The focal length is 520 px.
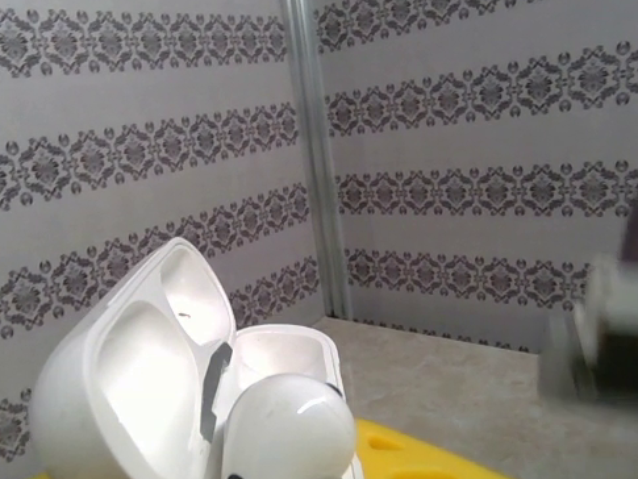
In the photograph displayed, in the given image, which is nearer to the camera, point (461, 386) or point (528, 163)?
point (461, 386)

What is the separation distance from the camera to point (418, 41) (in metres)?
0.757

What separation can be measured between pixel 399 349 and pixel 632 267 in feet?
2.028

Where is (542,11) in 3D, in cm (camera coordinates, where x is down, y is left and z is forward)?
(-27.5, -26.9, 65.5)

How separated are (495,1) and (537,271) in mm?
360

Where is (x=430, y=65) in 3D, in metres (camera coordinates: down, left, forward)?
(-0.246, -0.157, 0.755)

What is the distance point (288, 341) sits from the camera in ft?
0.318

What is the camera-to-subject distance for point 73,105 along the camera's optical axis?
582 millimetres

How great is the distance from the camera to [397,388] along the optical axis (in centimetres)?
66.1

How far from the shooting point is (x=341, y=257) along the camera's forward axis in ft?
3.102

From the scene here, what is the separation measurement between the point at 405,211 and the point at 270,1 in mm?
397

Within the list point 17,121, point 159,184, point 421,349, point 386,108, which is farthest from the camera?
point 386,108

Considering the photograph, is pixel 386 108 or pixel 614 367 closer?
pixel 614 367

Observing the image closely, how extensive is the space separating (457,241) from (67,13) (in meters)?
0.607

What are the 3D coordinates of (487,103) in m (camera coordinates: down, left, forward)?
(-0.183, -0.225, 0.723)

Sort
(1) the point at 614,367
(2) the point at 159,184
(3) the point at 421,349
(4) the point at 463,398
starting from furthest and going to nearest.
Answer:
(3) the point at 421,349, (2) the point at 159,184, (4) the point at 463,398, (1) the point at 614,367

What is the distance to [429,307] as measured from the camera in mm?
865

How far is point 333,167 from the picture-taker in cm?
90.9

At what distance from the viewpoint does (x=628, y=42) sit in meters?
0.614

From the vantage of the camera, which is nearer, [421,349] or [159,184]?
[159,184]

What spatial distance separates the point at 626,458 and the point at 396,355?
1.008 ft

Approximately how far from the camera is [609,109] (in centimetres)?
64.1

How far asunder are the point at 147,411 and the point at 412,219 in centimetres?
80.3
